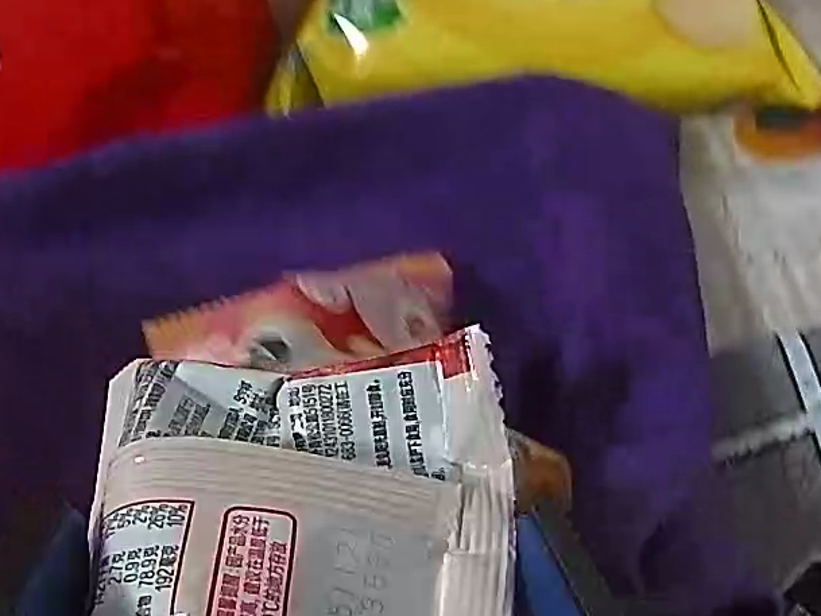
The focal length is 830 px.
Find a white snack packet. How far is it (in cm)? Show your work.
Location: (322, 530)
Endpoints: (91, 549), (511, 540)
Span in pixels = sqrt((511 - 91)^2 + (549 - 540)^2) = 420 px
True span ≈ 5.7 cm
Distance = focal length * true span / span in pixels = 830 * 5.7 / 420 = 11.3 cm
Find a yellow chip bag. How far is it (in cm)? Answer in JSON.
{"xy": [645, 7], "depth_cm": 24.8}
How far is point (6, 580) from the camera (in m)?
0.091
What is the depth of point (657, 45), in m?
0.241
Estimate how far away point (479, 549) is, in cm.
10.4
